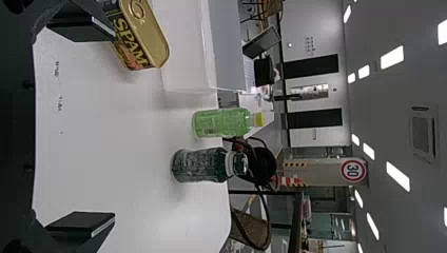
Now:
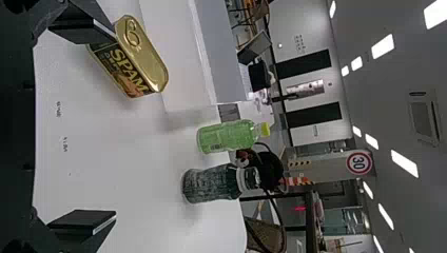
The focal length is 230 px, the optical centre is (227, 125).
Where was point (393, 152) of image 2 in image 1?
[388, 164]
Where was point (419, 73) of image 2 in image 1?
[424, 88]
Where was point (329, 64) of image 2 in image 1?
[336, 70]
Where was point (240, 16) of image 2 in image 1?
[253, 10]
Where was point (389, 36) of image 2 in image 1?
[400, 47]
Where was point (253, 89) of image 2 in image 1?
[256, 83]
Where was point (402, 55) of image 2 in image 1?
[410, 69]
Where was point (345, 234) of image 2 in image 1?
[330, 239]
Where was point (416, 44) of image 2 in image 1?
[426, 59]
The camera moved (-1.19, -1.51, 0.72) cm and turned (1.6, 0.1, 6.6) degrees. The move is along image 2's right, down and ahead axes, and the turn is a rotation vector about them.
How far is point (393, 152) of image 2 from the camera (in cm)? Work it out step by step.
Same point in image 1: (388, 164)
Lens distortion: small
Without the rotation = (388, 164) rotated by (-1.6, -0.1, -6.6) degrees = (392, 152)
Parallax in x = 392 - 393 = -1 px, too small to triangulate
Depth ≈ 494.2 cm
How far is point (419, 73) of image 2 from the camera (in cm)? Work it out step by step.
Same point in image 1: (424, 88)
Lens distortion: small
Without the rotation = (424, 88) rotated by (-1.6, -0.1, -6.6) degrees = (417, 72)
Parallax in x = 417 - 419 = -2 px, too small to triangulate
Depth ≈ 340.3 cm
